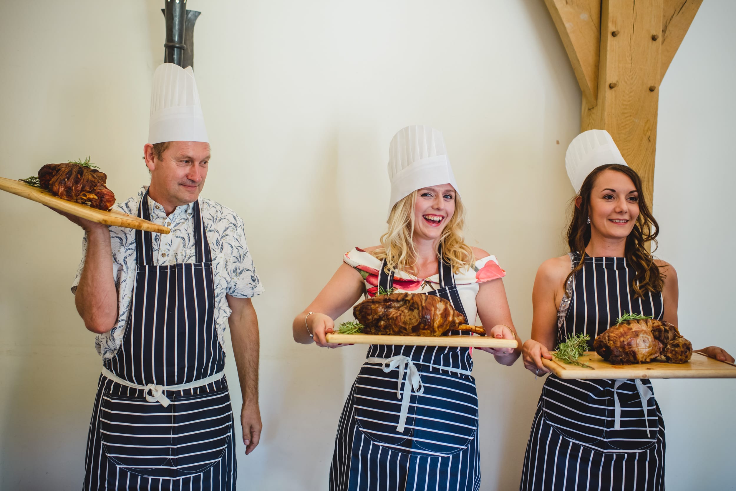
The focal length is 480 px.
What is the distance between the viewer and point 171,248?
2.14 metres

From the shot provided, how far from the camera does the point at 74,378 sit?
2.97m

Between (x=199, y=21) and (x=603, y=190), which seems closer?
(x=603, y=190)

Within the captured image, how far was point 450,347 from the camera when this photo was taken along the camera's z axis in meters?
2.09

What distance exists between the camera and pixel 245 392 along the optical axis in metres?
2.38

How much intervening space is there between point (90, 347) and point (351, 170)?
1.95m

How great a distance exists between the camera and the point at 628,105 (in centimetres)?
272

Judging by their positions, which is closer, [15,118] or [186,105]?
[186,105]

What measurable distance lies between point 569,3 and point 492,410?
2.48m

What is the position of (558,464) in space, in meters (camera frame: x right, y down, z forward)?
(0.81, 0.94, 2.06)

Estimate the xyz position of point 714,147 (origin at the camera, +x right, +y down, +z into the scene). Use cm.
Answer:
(214, -61, 297)

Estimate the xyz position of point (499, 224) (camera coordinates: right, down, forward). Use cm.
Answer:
(83, -14, 302)

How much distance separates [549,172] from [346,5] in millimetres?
1639

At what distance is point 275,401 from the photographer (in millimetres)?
3033

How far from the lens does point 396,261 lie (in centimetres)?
222

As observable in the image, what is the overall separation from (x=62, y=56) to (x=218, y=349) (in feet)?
7.03

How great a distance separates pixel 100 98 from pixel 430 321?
2.50 m

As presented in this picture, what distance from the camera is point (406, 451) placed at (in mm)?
1944

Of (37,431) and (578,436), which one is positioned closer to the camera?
(578,436)

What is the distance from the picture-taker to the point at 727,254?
2.98 metres

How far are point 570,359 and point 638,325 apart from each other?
313 millimetres
